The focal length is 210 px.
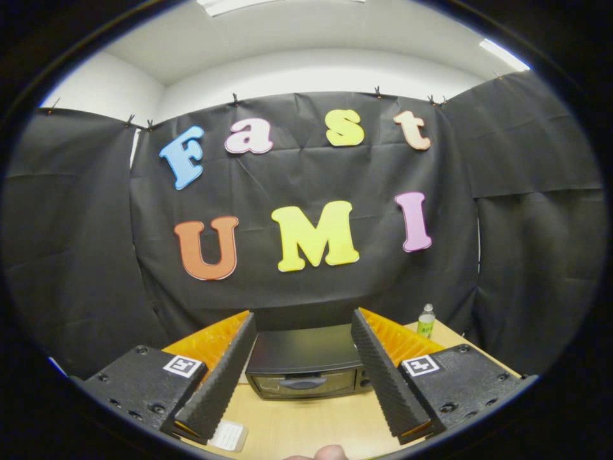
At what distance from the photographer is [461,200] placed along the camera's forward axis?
858 millimetres

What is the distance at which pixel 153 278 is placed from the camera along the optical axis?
2.429ft

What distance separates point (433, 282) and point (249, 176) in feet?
3.408

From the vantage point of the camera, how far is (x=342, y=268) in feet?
2.743

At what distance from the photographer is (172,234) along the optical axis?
790 mm

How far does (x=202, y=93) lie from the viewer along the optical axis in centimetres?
85.4

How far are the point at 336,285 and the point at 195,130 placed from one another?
1.104m

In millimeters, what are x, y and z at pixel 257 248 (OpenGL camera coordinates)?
(-199, -88, -821)

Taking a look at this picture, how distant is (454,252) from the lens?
33.46 inches

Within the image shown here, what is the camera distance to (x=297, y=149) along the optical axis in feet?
2.837

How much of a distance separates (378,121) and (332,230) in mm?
734

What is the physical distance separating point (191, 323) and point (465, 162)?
69.46 inches

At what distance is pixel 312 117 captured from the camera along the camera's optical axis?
2.867ft

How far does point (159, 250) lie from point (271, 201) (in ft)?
1.902

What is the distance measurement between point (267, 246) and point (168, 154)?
749mm

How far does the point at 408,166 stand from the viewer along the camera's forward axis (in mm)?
899

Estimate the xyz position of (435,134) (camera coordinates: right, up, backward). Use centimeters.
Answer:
(75.5, 64.4, -89.1)

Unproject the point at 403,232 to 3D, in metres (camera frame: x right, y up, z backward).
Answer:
(0.436, -0.010, -0.855)
